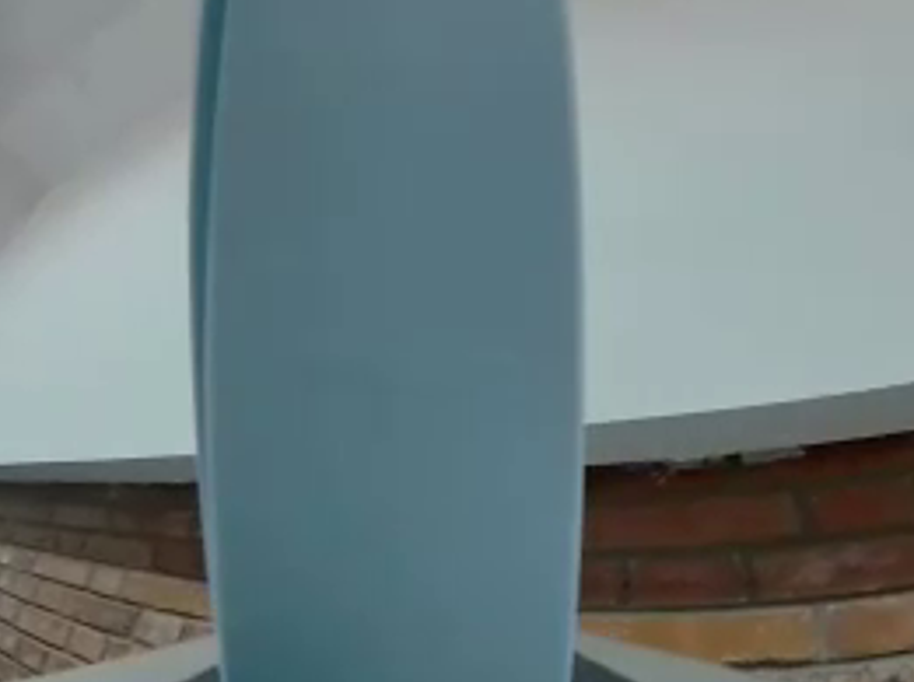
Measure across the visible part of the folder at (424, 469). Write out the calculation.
True span ≈ 5.0 cm
Edge pixels: (200, 473), (578, 467)
Span in pixels = √((578 - 200)² + (473 - 467)²) = 378 px
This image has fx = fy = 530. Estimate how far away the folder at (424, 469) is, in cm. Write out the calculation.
Depth = focal length · true span / span in pixels = 530 · 5.0 / 378 = 7.0 cm
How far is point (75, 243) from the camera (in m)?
1.44
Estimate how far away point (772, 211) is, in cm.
43.1
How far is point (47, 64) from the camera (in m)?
1.71
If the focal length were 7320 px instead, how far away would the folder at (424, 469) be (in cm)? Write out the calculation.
Depth = focal length · true span / span in pixels = 7320 · 5.0 / 378 = 96.8 cm
